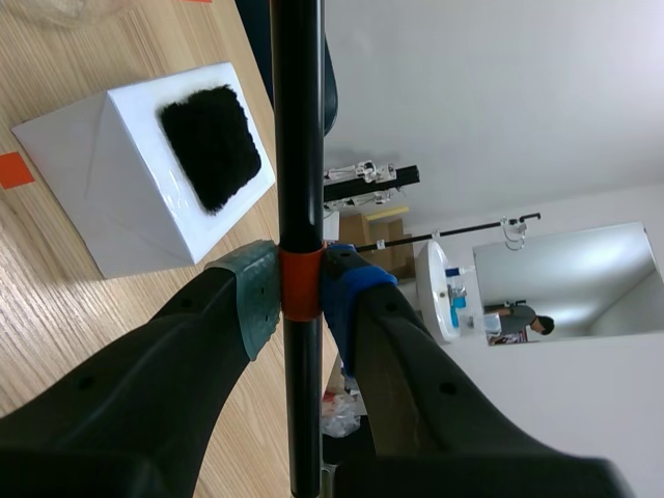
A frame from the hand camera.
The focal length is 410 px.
[request] Which one is more distant from the lens: point <616, 239> or point <29, 393>? Reply in plain English.
[reply] Point <616, 239> sits farther back.
[request] From where the camera sits, does point <647, 126> lie nearer than point <632, 292>? True or false?
[reply] True
[request] How long would a straight line from point <224, 466> to point <613, 372> be? Round it. Reply in plain English.
[reply] It's about 232cm.
[request] Quick check: how far is point <29, 393> from point <616, 239>? Round it. Reply in plain English.
[reply] It comes to 267cm.
[request] Compared with point <101, 271>, is point <613, 372> closer to the camera? True or false?
[reply] False
